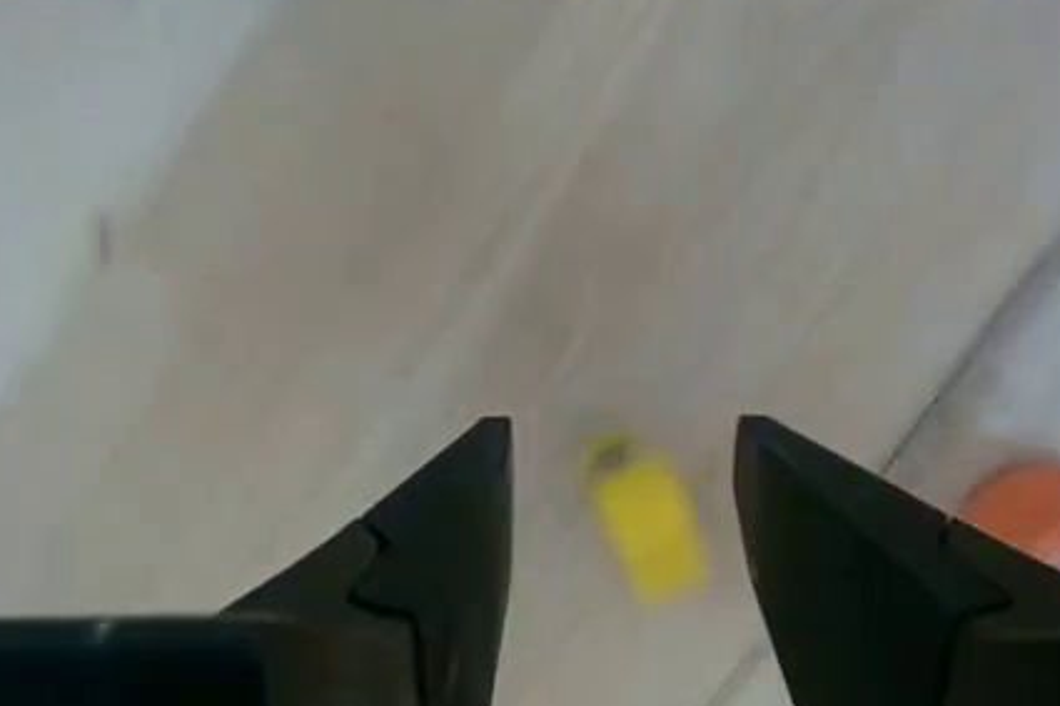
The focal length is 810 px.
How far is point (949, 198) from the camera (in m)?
0.202
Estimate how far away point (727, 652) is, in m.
0.218
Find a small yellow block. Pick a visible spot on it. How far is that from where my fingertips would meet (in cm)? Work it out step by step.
Where the fingertips would meet: pixel (620, 444), depth ~ 11.0 cm
Small yellow block: pixel (642, 525), depth ~ 17.9 cm
Forward = object depth - fingertip depth = 17.9 - 11.0 = 6.9 cm
Right of the fingertips ~ 1.1 cm
Down from the fingertips ~ 3.0 cm
Straight-line distance = sqrt(forward**2 + right**2 + down**2) = sqrt(6.9**2 + 1.1**2 + 3.0**2) = 7.6 cm
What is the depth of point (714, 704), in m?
0.221
